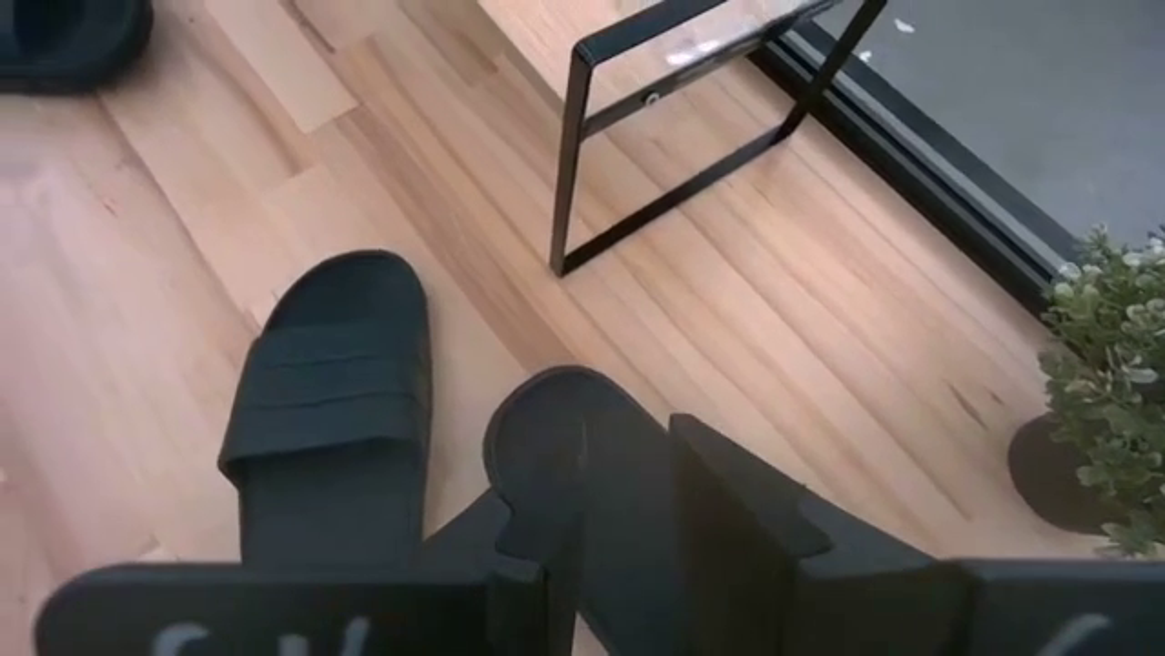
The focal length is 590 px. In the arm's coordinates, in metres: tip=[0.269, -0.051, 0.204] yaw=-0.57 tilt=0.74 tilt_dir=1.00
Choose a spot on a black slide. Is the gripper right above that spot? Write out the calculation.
Black slide: pixel (324, 445)
Where the gripper would land: (600, 516)
Error right in the image: about -0.122 m
Error up in the image: about 0.026 m
Image right, in the arm's axes = (cos(yaw), sin(yaw)) = (cos(-0.57), sin(-0.57)) = (0.842, -0.540)
Image up, in the arm's axes = (-sin(yaw), cos(yaw)) = (0.540, 0.842)
Move = error right * image right + error up * image up = -0.122 * (0.842, -0.540) + 0.026 * (0.540, 0.842) = (-0.089, 0.088) m
Goal = tip + move = (0.269, -0.051) + (-0.089, 0.088) = (0.180, 0.037) m
Length of the move = sqrt((-0.089)^2 + 0.088^2) = 0.125 m
Lined up (within 0.02 m)? 0.125 >= 0.02, so no
